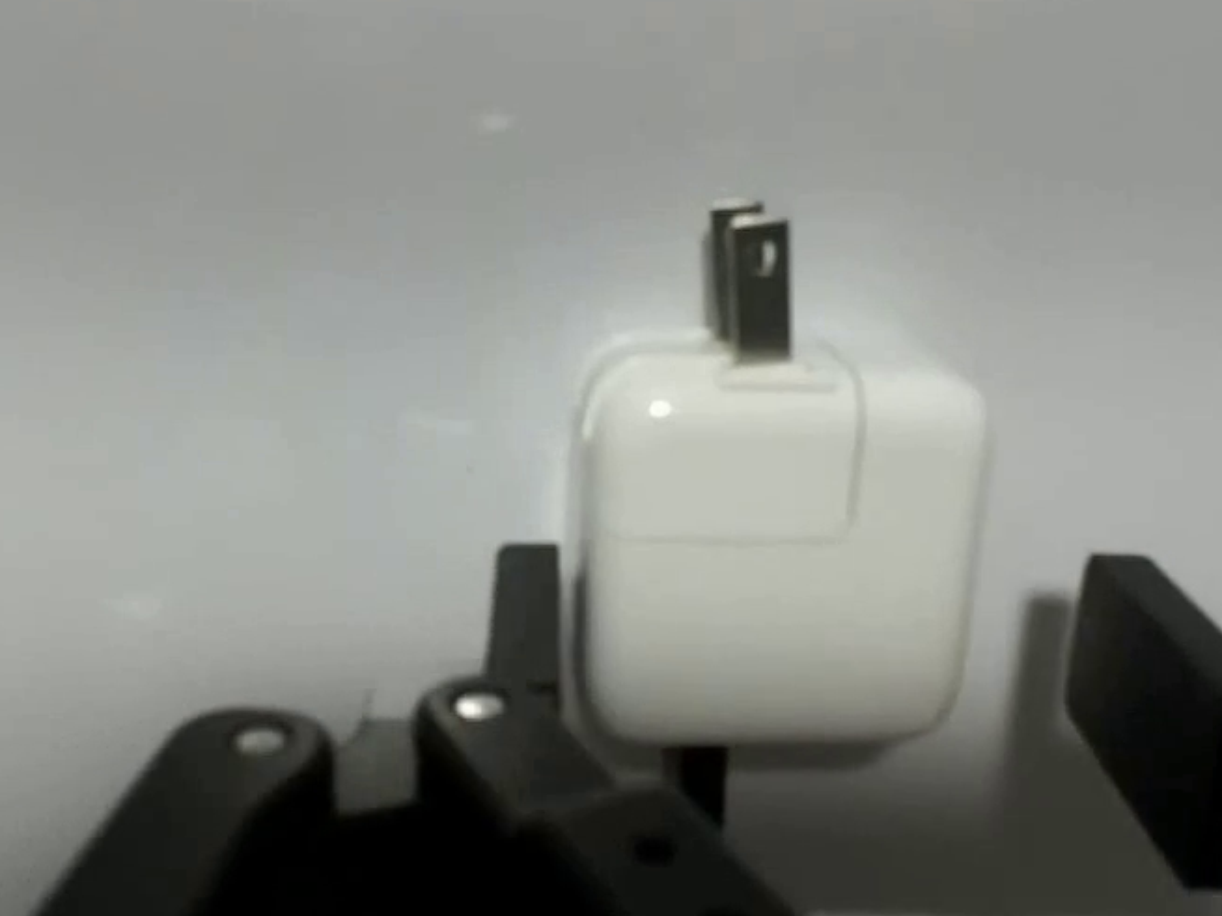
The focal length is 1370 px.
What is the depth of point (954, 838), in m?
0.202
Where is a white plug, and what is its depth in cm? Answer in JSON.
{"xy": [780, 461], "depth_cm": 15.8}
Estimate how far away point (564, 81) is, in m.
0.165
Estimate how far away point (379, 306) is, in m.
0.171
